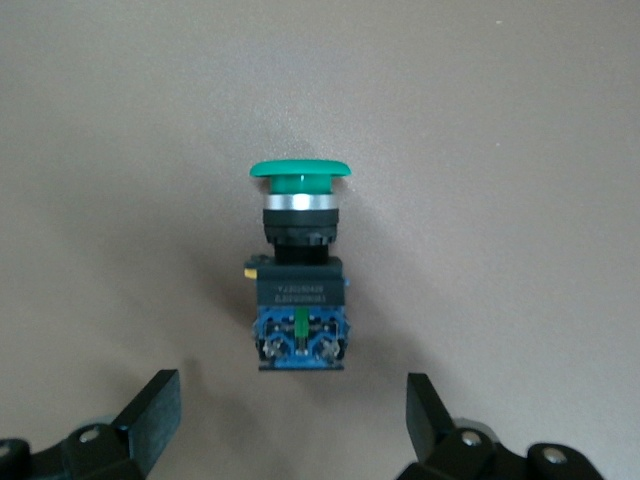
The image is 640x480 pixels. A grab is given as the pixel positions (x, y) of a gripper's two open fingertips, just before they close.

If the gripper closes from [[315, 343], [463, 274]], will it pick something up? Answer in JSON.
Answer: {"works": false, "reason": "finger_hits_object"}

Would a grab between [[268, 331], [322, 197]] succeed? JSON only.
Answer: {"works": false, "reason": "too_narrow"}

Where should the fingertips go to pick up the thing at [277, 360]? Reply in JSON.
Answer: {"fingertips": [[222, 265], [367, 263]]}

